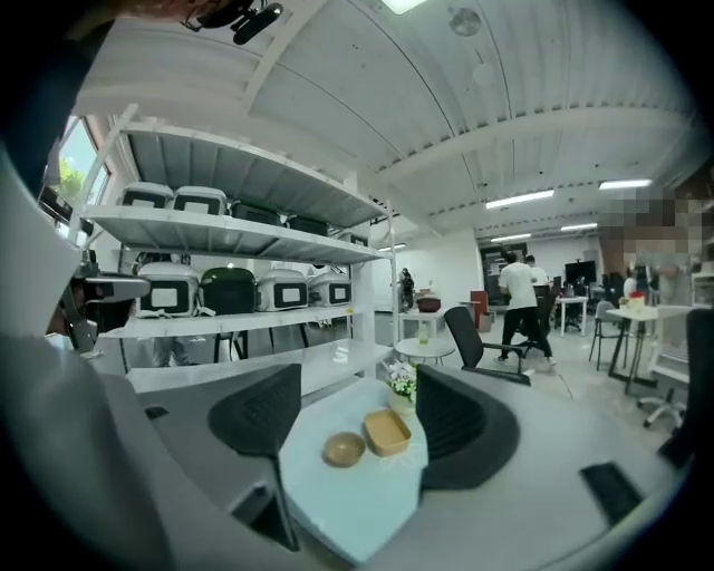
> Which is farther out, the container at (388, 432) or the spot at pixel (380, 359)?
spot at pixel (380, 359)
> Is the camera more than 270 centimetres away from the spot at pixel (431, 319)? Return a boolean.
False
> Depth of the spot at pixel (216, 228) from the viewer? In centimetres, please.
55.6
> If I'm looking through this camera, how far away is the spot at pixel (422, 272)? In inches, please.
192.0
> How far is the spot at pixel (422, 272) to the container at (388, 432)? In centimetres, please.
490.9
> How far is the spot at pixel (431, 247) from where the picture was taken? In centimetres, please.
468.4
